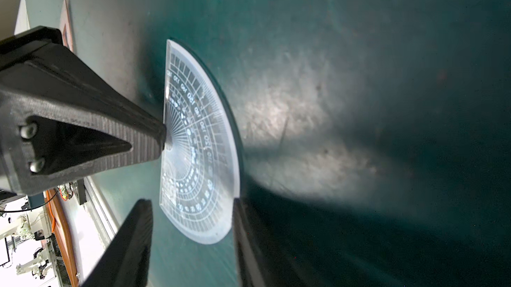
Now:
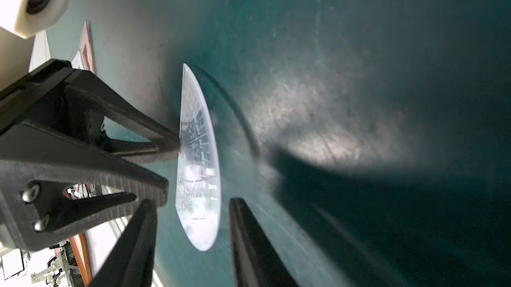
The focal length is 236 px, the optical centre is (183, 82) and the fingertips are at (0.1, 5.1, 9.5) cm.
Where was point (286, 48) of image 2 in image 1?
[290, 5]
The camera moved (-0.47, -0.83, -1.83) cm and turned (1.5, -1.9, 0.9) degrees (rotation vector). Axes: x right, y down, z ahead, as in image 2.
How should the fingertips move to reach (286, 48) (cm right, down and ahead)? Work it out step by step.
Same point in image 1: (290, 5)
Lens distortion: small
Corrected for the turn = (290, 5) rotated by (-1.5, 1.9, -0.9) degrees = (297, 9)
Shift in y = 9 - 48 = -39 px
Pixels from centre = 9 - 82 = -73 px
Depth = (focal length · move down - pixels from centre · move ahead) / shift = (236 · (-0.83) - (-73) · (-1.83)) / (-39) = (-195.88 - 133.59) / (-39) = -329.47 / (-39) = 8.4 cm
Right of the camera = (x - centre x) · depth / focal length = (286 - 183) · 8.4 / 236 = 3.7 cm
Down from the camera = (y - centre y) · depth / focal length = (48 - 82) · 8.4 / 236 = -1.2 cm
From the fingertips = (right, down, depth) - fingertips = (3.7, -1.2, 8.4) - (0.1, 5.1, 9.5) = (3.6, -6.3, -1.1) cm
If I closed now, would that point be between the fingertips? no
